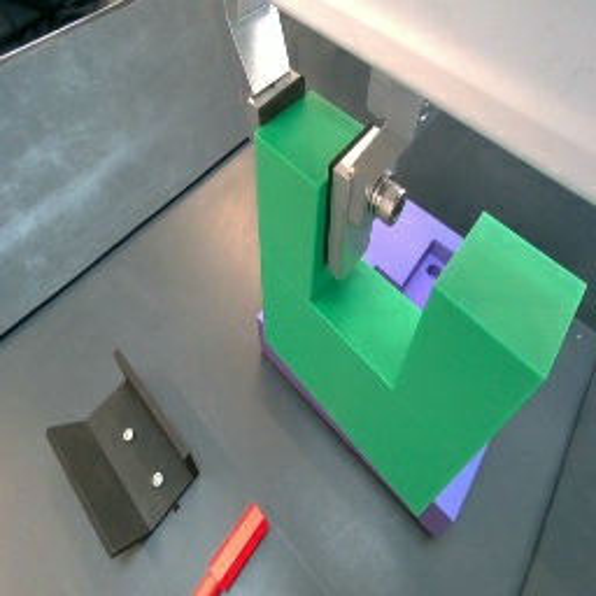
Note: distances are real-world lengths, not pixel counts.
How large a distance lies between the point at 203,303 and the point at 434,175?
13.72 inches

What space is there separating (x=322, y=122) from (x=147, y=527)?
325mm

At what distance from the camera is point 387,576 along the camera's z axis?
12.77 inches

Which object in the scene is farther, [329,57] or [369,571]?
[329,57]

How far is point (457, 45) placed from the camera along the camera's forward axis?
65 mm

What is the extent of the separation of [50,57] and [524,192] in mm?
610

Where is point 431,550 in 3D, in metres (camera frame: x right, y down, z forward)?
(0.130, 0.176, 0.334)

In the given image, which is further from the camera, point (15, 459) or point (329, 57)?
point (329, 57)

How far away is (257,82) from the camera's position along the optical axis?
0.125 meters

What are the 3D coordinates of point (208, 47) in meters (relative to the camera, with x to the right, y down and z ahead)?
(-0.132, -0.299, 0.574)

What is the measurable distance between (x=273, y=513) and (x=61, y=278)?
346mm

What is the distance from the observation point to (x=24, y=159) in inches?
17.47

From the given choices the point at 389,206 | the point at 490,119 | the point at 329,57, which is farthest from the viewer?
the point at 329,57

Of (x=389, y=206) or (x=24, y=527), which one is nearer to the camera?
(x=389, y=206)

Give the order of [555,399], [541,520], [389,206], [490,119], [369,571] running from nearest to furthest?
[490,119] < [389,206] < [369,571] < [541,520] < [555,399]

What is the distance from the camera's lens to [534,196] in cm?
43.4

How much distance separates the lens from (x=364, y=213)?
0.116m

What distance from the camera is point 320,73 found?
1.907ft

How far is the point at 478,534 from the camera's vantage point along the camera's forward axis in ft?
1.117

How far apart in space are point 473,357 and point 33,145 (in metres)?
0.534

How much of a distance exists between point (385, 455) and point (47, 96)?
52.2cm

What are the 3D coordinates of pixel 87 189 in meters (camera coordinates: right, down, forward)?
(-0.272, -0.108, 0.480)

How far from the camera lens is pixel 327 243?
137 mm
